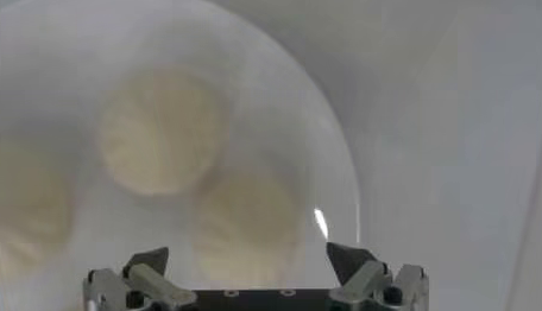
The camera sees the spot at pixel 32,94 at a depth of 225mm.
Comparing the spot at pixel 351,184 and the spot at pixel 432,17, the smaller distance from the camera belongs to the spot at pixel 351,184.
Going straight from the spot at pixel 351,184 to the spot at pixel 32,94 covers 221mm.
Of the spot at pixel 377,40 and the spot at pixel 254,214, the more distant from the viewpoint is the spot at pixel 377,40.
